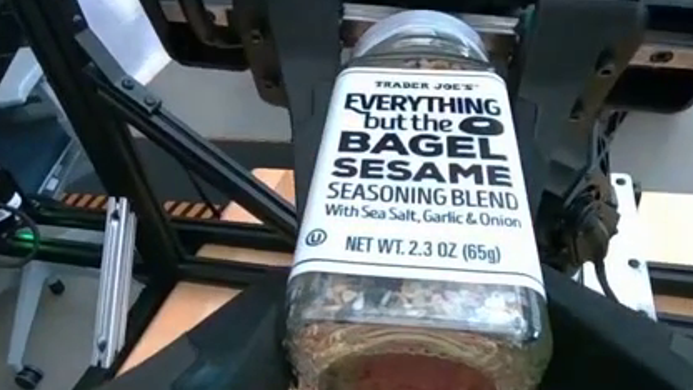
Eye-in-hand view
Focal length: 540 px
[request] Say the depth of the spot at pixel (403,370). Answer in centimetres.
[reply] That's 9 centimetres.
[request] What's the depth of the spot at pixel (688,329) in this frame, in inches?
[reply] Approximately 16 inches.
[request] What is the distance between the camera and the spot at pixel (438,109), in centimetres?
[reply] Looks like 11 centimetres.
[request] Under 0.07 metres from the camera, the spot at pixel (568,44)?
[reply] Nope.
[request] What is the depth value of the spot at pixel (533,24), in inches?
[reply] Depth: 6 inches.
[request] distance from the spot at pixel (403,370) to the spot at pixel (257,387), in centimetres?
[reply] Just about 2 centimetres.
